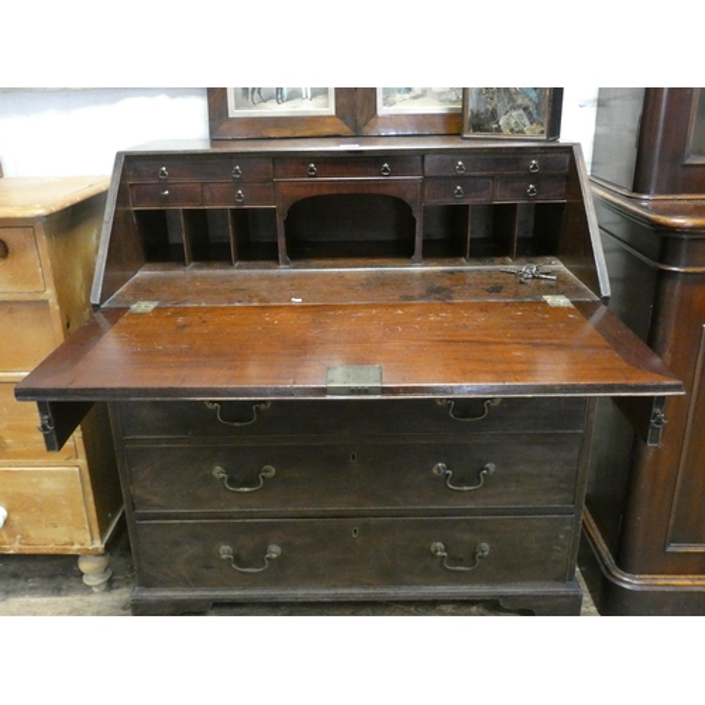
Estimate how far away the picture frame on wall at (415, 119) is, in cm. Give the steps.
Opposite edges: (355, 112), (461, 112)
True size ≈ 31.3 cm
Apparent size = 461 - 355 = 106 px
Focal length ≈ 640 px
Distance from the camera = focal length × true size / apparent size = 640 × 31.3 / 106 = 189.0 cm
